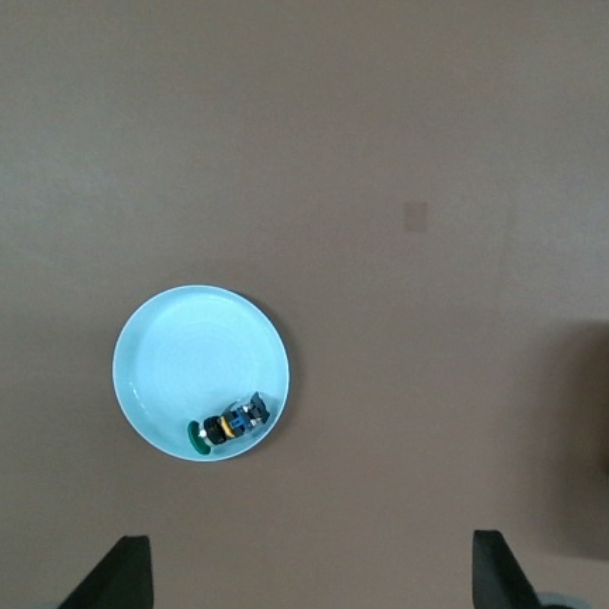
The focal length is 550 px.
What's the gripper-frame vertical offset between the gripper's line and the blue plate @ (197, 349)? 1.4cm up.
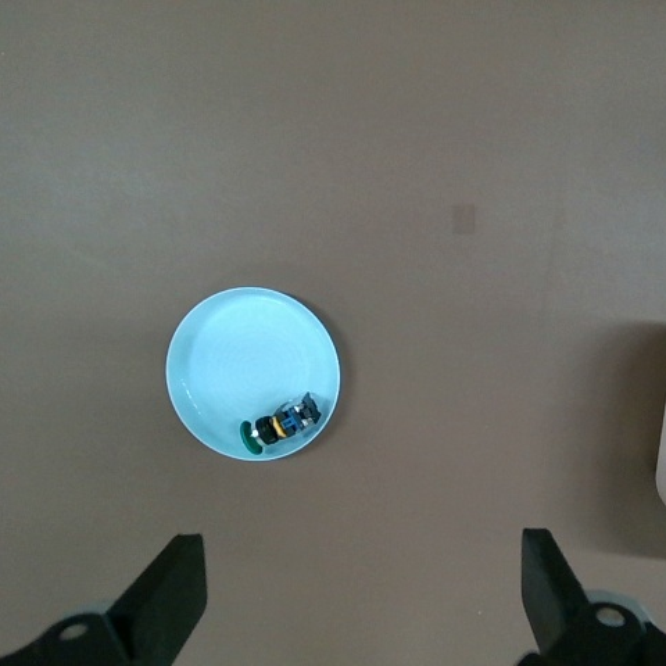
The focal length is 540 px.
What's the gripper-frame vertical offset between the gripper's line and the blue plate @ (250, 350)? 1.4cm up.
